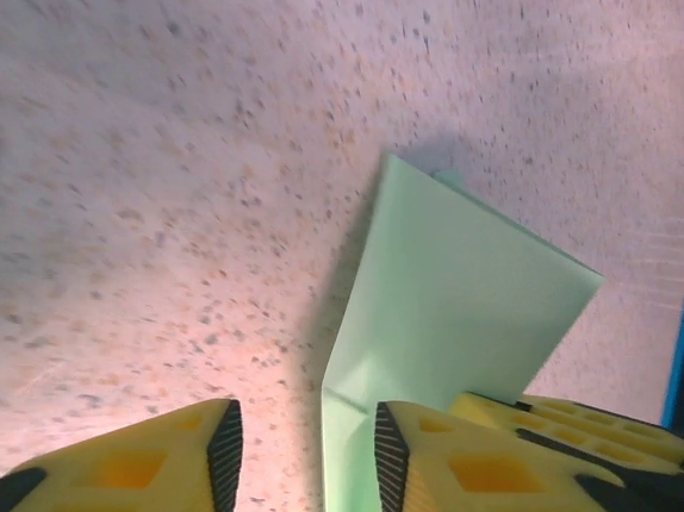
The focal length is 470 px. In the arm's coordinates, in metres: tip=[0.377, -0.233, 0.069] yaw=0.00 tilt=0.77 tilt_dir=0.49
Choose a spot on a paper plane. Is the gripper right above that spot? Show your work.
Paper plane: at (458, 287)
Going straight down, the gripper lands at: (180, 346)
Error right in the image: about 0.086 m
Error up in the image: about 0.013 m
Image right, in the arm's axes = (cos(yaw), sin(yaw)) = (cos(0.00), sin(0.00)) = (1.000, 0.000)
Image up, in the arm's axes = (-sin(yaw), cos(yaw)) = (0.000, 1.000)
Move = error right * image right + error up * image up = 0.086 * (1.000, 0.000) + 0.013 * (0.000, 1.000) = (0.086, 0.013) m
New position = tip + move = (0.377, -0.233) + (0.086, 0.013) = (0.463, -0.220) m
Distance to move = sqrt(0.086^2 + 0.013^2) = 0.087 m
Lined up (within 0.02 m)? 0.087 >= 0.02, so no
